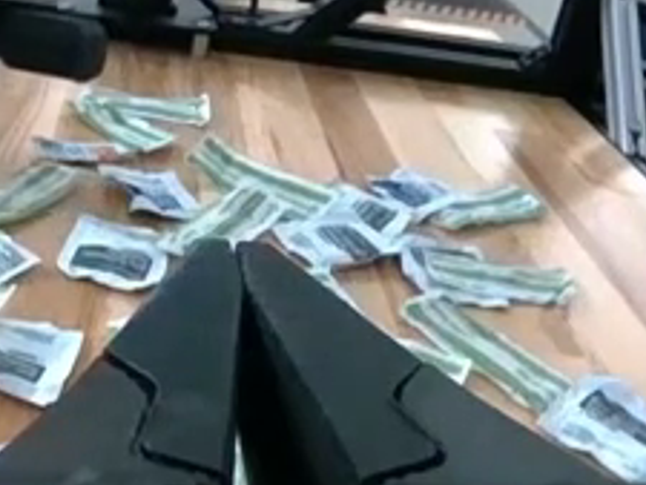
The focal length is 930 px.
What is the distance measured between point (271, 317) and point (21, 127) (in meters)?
0.495

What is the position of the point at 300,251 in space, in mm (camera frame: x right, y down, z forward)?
(-13, 4, 483)

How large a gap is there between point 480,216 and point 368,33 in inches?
10.83

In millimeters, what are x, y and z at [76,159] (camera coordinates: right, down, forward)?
(-142, -47, 520)

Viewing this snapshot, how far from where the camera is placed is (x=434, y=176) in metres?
0.613

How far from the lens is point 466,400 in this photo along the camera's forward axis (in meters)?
0.073

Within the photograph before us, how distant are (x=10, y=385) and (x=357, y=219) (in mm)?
238

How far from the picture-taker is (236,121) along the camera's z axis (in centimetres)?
62.2

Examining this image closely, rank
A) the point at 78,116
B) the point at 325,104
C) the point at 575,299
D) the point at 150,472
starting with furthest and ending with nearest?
the point at 325,104 > the point at 78,116 > the point at 575,299 > the point at 150,472

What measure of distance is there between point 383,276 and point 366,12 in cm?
33.4

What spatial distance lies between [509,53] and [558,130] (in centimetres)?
11.6

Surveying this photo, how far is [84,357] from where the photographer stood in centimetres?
37.4

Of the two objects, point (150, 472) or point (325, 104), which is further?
point (325, 104)

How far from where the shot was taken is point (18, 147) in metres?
0.518

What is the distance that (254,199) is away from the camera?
523mm

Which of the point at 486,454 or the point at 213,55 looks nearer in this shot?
the point at 486,454

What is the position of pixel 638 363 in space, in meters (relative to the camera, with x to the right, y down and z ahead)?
(0.142, 0.054, 0.469)

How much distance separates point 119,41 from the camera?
2.345 ft

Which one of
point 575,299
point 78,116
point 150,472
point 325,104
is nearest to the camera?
point 150,472

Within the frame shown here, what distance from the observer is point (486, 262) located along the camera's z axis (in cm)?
52.2

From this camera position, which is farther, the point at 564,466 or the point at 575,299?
the point at 575,299

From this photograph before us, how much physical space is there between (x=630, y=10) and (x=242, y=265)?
2.347ft

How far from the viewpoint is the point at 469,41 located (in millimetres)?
825
